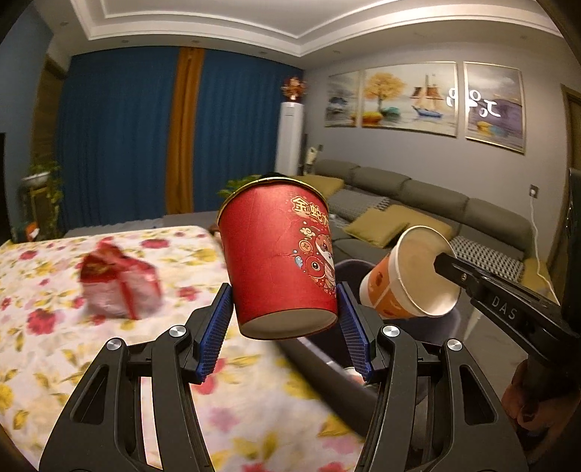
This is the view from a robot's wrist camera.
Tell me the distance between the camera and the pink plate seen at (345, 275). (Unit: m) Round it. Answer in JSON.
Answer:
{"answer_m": null}
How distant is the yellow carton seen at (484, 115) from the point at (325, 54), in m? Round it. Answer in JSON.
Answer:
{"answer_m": null}
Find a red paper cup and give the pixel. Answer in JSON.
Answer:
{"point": [283, 256]}
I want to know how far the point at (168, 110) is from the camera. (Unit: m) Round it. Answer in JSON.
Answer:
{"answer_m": 2.3}
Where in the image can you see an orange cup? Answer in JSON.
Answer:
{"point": [410, 278]}
